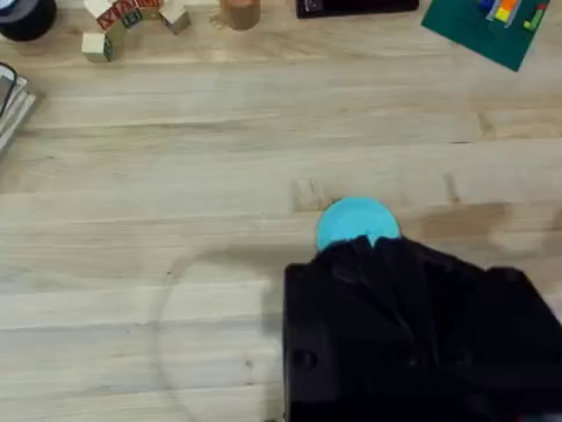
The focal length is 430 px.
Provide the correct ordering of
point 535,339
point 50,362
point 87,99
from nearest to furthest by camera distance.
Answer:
1. point 535,339
2. point 50,362
3. point 87,99

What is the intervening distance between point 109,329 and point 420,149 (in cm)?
50.3

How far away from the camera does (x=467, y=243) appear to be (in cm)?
60.5

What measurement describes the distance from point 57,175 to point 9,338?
0.746 ft

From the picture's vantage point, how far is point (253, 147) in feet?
2.012

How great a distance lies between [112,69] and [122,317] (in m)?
0.354

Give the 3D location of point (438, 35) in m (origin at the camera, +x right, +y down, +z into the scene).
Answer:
(0.238, -0.264, 0.650)

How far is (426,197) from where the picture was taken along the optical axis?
613 millimetres

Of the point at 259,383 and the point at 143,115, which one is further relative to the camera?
the point at 143,115

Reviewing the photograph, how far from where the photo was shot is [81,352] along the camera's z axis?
563 millimetres

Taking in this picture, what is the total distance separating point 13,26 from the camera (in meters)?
0.584

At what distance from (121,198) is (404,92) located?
438 mm

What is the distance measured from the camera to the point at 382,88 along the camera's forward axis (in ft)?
2.080

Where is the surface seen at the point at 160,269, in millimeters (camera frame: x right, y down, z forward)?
(-165, 80, 583)

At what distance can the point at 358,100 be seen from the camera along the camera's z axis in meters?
0.630

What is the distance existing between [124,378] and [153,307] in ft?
0.321

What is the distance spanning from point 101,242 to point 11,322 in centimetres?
15.8

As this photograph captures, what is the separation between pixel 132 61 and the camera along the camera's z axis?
625 mm

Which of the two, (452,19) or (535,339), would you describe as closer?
(535,339)

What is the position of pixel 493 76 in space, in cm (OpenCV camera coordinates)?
(31.8, -20.0, 64.4)

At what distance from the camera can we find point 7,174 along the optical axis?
23.37 inches

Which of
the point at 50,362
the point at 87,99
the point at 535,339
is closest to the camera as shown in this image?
the point at 535,339

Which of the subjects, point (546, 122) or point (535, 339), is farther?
point (546, 122)
